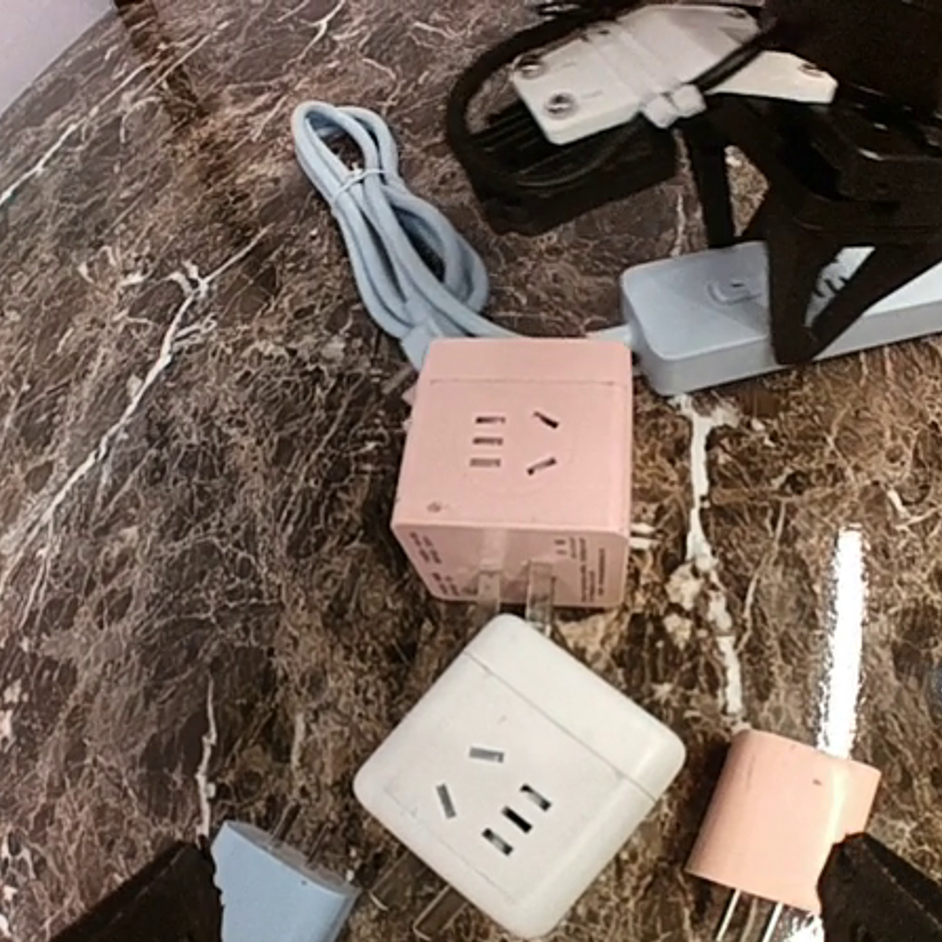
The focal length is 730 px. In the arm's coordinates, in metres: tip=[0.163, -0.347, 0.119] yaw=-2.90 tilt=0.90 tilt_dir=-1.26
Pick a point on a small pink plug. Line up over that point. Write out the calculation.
Small pink plug: at (787, 801)
Going straight down, the gripper lands at: (551, 879)
Gap right in the image ≈ 0.059 m
Gap up in the image ≈ 0.014 m
Image right, in the arm's axes = (cos(yaw), sin(yaw)) = (cos(-2.90), sin(-2.90)) = (-0.971, -0.239)
Image up, in the arm's axes = (-sin(yaw), cos(yaw)) = (0.239, -0.971)
Move = gap right × image right + gap up × image up = 0.059 × (-0.971, -0.239) + 0.014 × (0.239, -0.971) = (-0.054, -0.028) m
Target = tip + move = (0.163, -0.347) + (-0.054, -0.028) = (0.109, -0.375) m
Distance to move = √((-0.054)² + (-0.028)²) = 0.061 m
Lined up before the move (within 0.02 m)? 0.061 ≥ 0.02, so no
